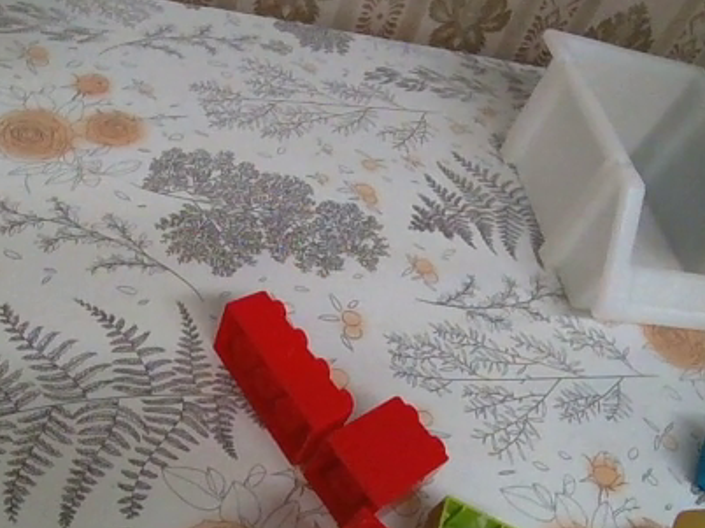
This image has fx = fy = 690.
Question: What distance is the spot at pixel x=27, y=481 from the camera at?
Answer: Around 22.9 centimeters.

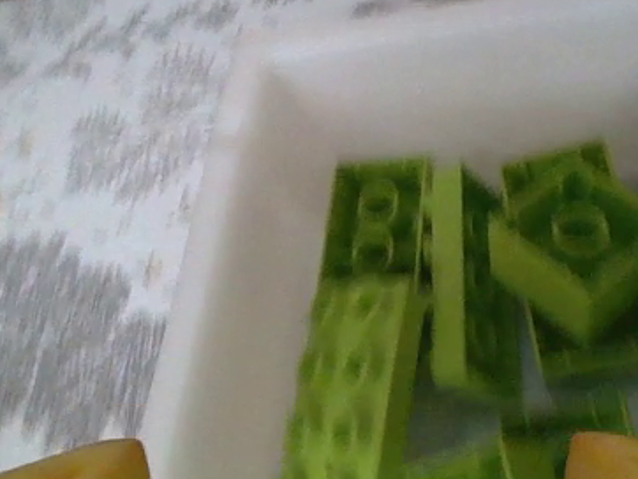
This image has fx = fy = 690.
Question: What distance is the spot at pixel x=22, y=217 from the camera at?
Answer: Around 31.3 centimeters.

